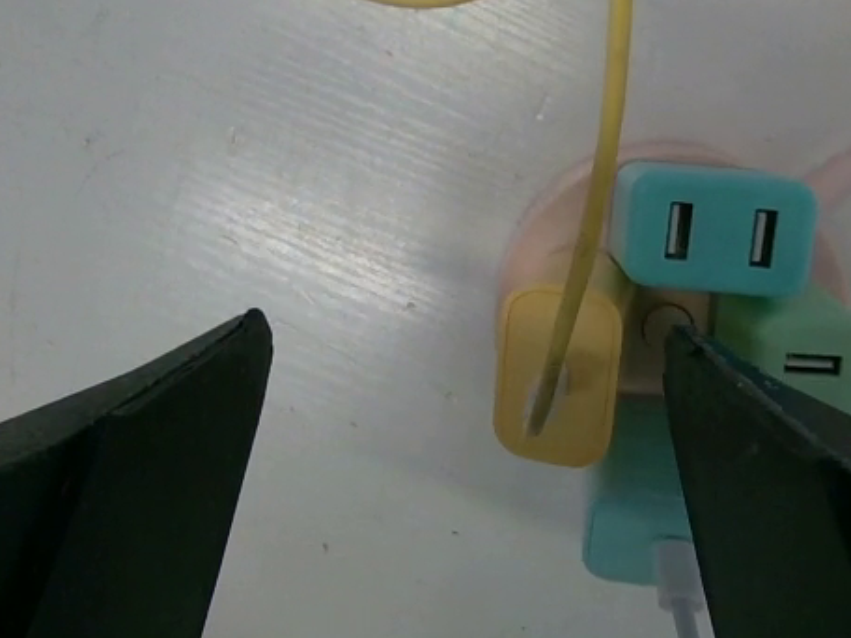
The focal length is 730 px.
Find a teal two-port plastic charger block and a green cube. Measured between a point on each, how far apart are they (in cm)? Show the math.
Teal two-port plastic charger block: at (637, 499), depth ≈ 17.3 cm
Green cube: at (807, 340), depth ≈ 15.9 cm
Offset in the image plane ≈ 5.2 cm
Depth offset = 17.3 − 15.9 = 1.4 cm
Total distance = √(offset in the image plane² + depth offset²) = √(5.2² + 1.4²) = 5.4 cm
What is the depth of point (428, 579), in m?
0.26
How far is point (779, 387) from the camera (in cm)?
10.7
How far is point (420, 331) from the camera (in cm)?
24.5
